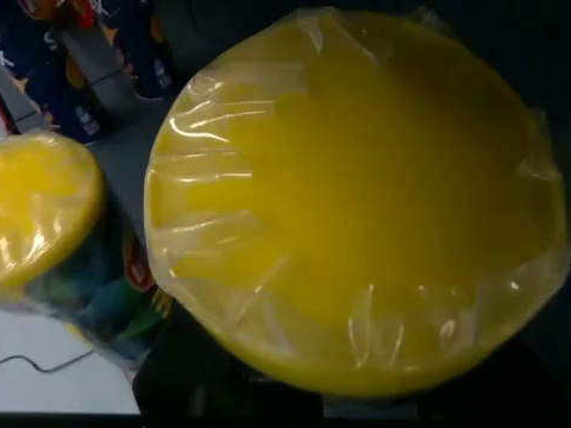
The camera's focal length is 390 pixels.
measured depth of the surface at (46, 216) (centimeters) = 12
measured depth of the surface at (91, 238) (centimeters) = 12
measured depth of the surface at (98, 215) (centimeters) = 13
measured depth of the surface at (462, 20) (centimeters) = 26
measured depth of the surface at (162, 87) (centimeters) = 48
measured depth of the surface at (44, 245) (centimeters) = 12
